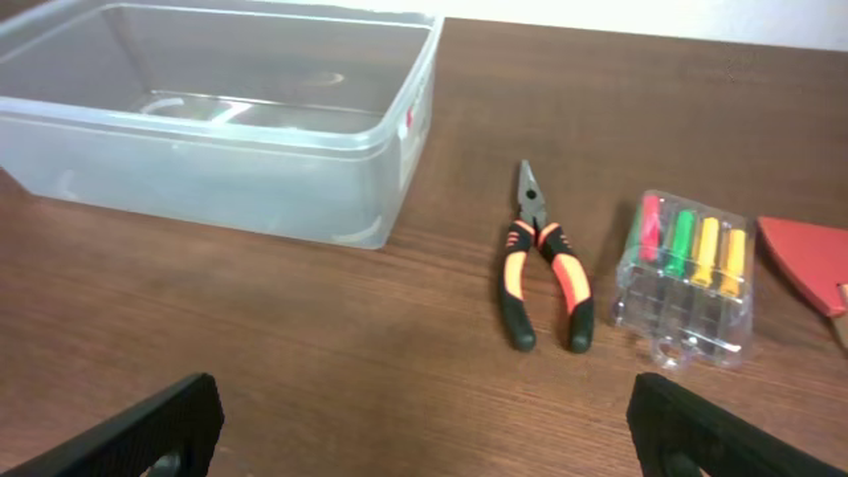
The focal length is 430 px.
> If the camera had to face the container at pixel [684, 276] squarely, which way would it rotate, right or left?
right
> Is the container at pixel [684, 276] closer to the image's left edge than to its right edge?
no
